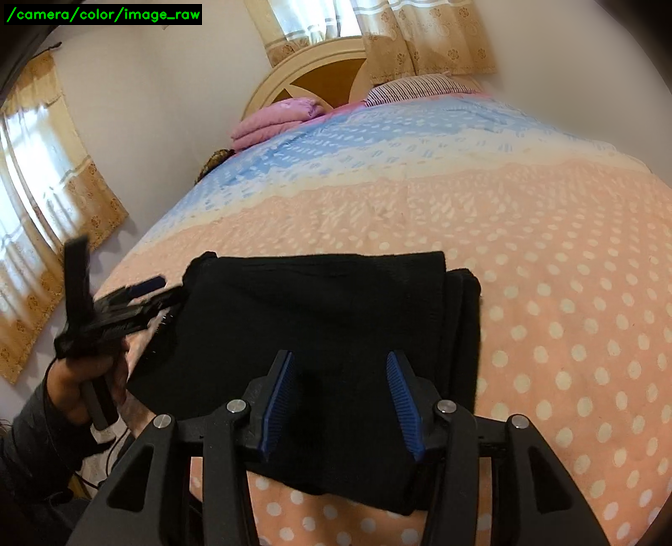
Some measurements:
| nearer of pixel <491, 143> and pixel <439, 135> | pixel <491, 143> |
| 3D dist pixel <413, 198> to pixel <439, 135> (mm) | 307 |
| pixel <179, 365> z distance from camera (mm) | 188 |
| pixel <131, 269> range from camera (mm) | 589 |
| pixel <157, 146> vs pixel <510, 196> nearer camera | pixel <510, 196> |
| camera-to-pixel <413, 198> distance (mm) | 284 |
